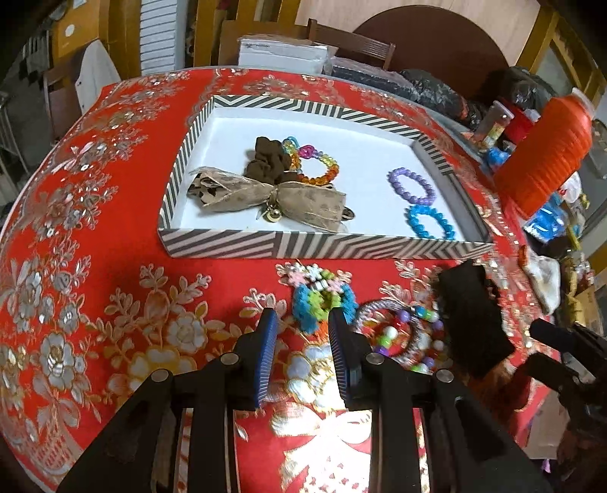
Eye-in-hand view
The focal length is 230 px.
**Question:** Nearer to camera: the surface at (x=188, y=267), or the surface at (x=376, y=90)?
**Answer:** The surface at (x=188, y=267)

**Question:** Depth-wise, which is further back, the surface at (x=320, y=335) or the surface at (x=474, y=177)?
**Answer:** The surface at (x=474, y=177)

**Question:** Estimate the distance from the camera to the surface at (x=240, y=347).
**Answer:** 86 mm

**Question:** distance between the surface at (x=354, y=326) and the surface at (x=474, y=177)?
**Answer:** 440 mm

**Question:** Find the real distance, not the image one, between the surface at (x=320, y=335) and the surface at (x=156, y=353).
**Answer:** 114 mm

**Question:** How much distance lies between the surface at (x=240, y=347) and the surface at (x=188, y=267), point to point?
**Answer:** 99 mm

